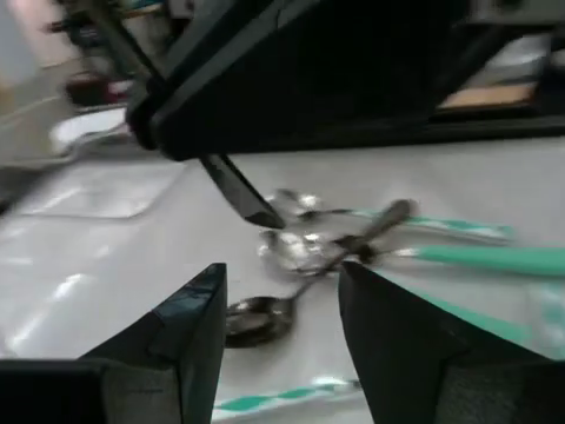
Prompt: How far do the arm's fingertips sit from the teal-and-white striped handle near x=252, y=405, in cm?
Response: 13.9 centimetres

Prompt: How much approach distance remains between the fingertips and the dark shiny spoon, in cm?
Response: 11.7 centimetres

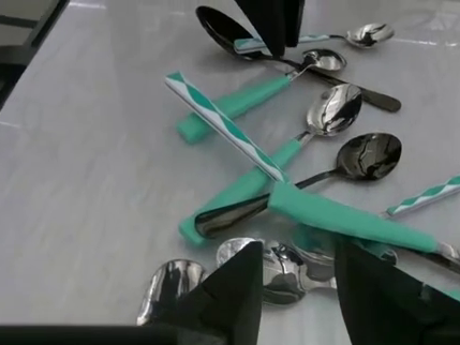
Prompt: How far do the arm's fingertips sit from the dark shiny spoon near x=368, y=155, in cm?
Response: 16.7 centimetres

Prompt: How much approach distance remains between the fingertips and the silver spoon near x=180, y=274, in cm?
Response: 5.7 centimetres

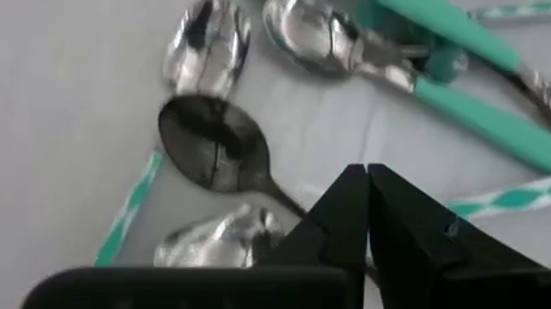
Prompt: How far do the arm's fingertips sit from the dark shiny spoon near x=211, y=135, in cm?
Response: 10.3 centimetres

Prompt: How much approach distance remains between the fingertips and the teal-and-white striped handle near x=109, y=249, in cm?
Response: 4.6 centimetres

